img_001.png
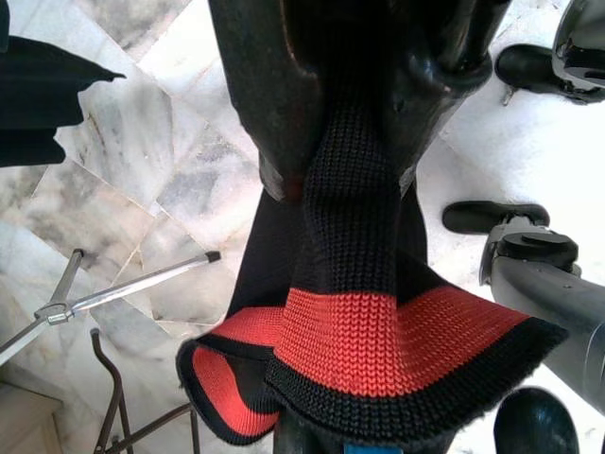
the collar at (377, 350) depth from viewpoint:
0.059 m.
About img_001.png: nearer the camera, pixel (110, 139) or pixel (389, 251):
Pixel (389, 251).
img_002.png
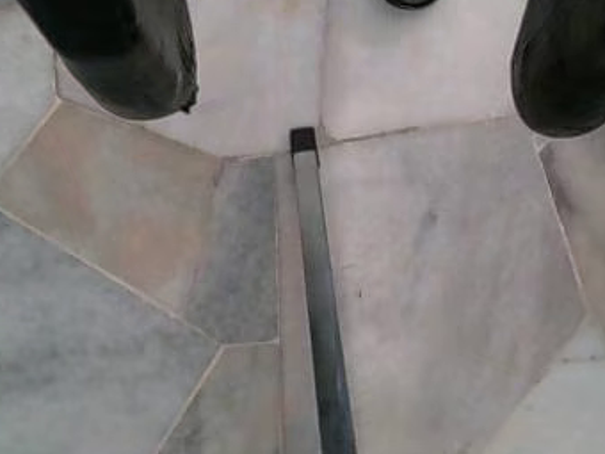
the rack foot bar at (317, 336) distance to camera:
0.599 m.
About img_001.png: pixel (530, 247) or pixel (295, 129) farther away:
Pixel (530, 247).
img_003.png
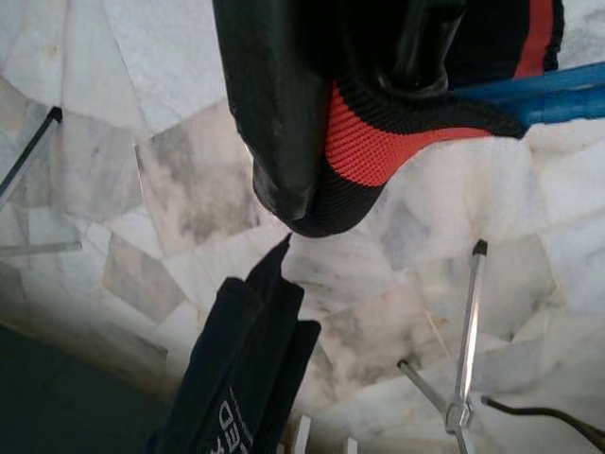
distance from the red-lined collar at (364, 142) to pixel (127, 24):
0.979 m.
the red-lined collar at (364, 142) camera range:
0.063 m.
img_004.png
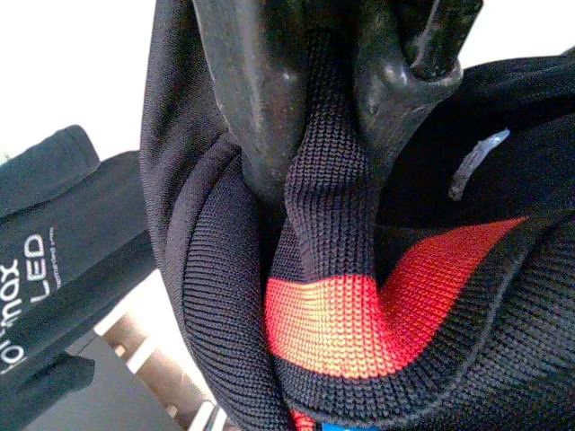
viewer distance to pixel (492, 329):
0.056 m.
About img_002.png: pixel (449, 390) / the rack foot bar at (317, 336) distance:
0.164 m.
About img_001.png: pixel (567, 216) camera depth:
0.704 m.
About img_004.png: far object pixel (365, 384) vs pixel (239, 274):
Pixel (239, 274).
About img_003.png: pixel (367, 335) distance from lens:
0.958 m.
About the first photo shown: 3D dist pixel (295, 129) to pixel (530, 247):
0.395 m.
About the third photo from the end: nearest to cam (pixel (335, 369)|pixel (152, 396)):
Pixel (335, 369).
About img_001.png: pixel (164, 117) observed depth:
0.864 m.
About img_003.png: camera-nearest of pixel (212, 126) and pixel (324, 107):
Pixel (324, 107).
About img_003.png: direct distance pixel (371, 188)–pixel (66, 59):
1.124 m.
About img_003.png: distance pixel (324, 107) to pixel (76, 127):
1.134 m.
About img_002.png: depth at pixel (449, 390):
0.686 m.
